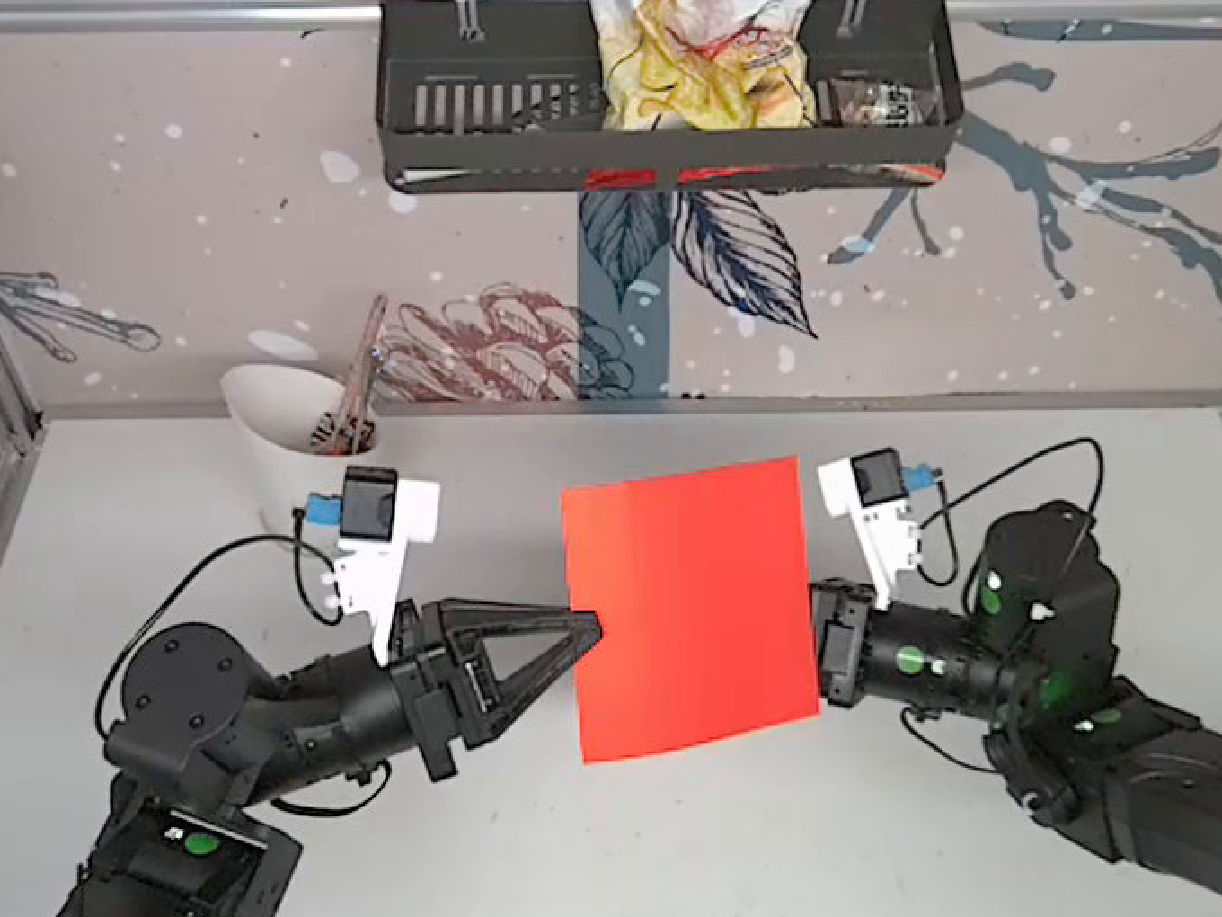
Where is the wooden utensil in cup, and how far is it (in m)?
(338, 432), 1.109 m
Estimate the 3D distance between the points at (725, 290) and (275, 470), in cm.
45.3
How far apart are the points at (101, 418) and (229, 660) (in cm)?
76.9
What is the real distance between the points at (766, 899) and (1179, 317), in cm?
70.4
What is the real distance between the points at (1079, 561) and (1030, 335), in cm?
63.5
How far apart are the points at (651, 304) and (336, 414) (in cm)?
31.5
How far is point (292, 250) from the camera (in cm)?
116.8
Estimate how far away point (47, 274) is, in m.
1.171
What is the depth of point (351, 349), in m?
1.094
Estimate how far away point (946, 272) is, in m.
1.198
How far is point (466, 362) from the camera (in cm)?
125.1
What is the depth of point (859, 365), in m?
1.253
